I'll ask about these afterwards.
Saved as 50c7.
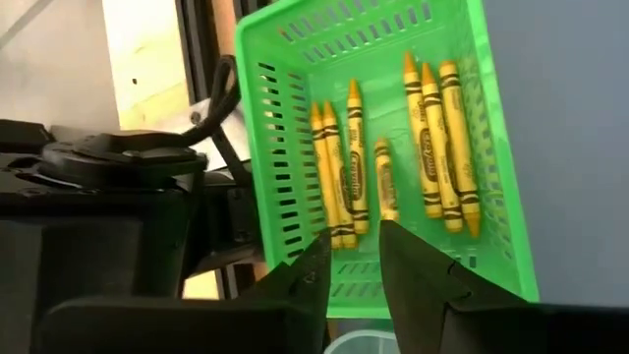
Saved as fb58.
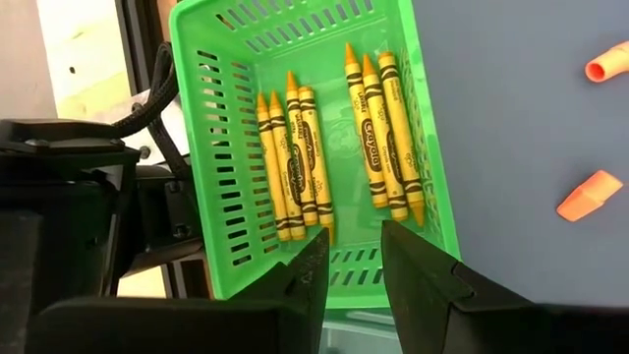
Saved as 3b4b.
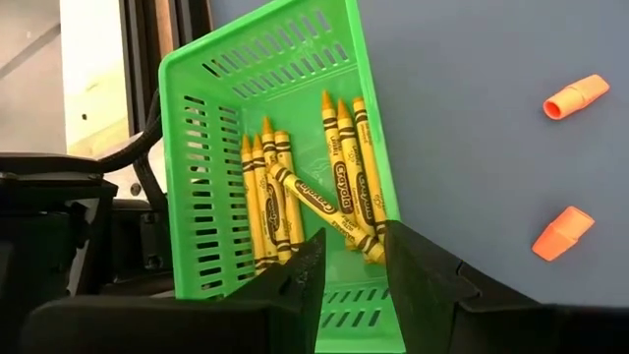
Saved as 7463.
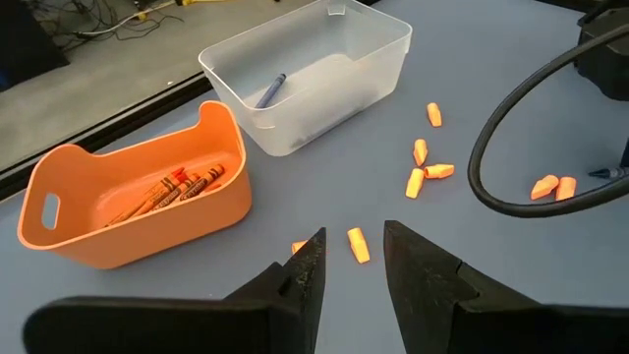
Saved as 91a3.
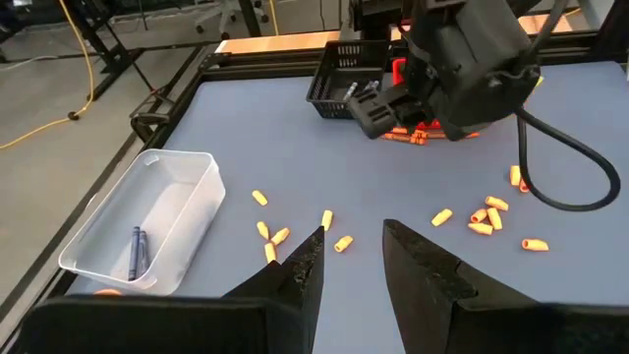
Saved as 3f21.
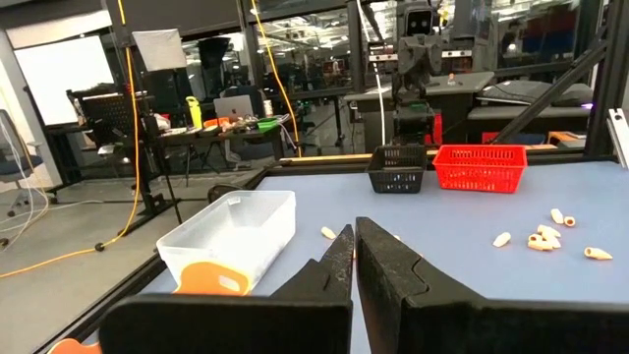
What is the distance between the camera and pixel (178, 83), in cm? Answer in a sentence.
Relative to the camera, pixel (178, 83) sits at a depth of 351.1 centimetres.
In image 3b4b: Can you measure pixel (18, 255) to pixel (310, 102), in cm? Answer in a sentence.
The segment joining pixel (18, 255) and pixel (310, 102) has a length of 15.2 centimetres.
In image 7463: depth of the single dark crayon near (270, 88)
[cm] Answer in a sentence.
The depth of the single dark crayon near (270, 88) is 35.9 centimetres.
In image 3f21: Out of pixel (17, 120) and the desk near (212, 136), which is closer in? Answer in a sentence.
The nearer to the camera, of pixel (17, 120) and the desk near (212, 136), is the desk near (212, 136).
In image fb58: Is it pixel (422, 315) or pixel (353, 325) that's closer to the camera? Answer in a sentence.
Between pixel (422, 315) and pixel (353, 325), the one closer to the camera is pixel (422, 315).
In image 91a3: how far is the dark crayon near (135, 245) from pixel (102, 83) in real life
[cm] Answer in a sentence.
The distance separating pixel (102, 83) and the dark crayon near (135, 245) is roughly 282.1 centimetres.
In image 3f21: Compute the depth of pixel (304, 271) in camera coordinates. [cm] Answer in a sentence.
The depth of pixel (304, 271) is 7.0 centimetres.
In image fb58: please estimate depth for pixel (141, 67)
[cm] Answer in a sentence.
Seen from the camera, pixel (141, 67) lies at a depth of 22.3 centimetres.
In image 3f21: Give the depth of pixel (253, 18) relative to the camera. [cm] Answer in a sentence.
The picture puts pixel (253, 18) at a depth of 337.1 centimetres.
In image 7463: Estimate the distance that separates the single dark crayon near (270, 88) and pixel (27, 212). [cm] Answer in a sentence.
distance from the single dark crayon near (270, 88) to pixel (27, 212) is roughly 24.0 centimetres
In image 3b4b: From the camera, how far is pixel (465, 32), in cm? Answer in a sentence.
Along the camera's viewing axis, pixel (465, 32) is 16.7 centimetres out.
